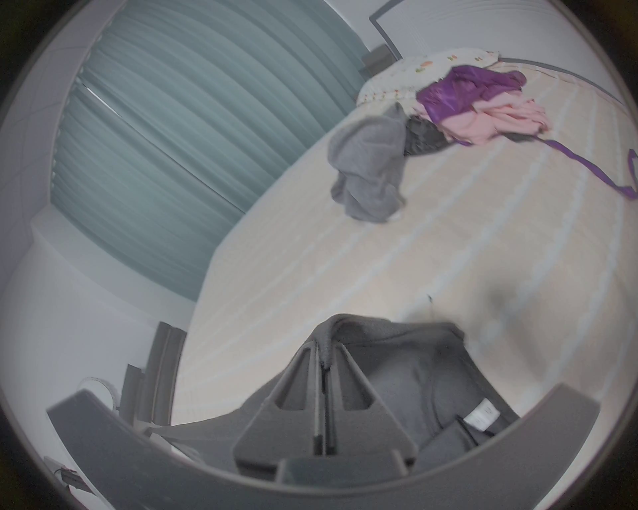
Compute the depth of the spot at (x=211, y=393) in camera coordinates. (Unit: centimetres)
Estimated at 35 cm.
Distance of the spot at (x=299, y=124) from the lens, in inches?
Its depth is about 44 in.
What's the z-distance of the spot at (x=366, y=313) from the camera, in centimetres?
Around 22 cm.
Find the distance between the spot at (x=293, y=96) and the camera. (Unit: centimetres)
Roughly 97 cm from the viewpoint.
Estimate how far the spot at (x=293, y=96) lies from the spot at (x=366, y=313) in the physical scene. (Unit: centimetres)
The distance is about 146 cm.
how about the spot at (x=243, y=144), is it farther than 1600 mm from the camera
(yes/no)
no
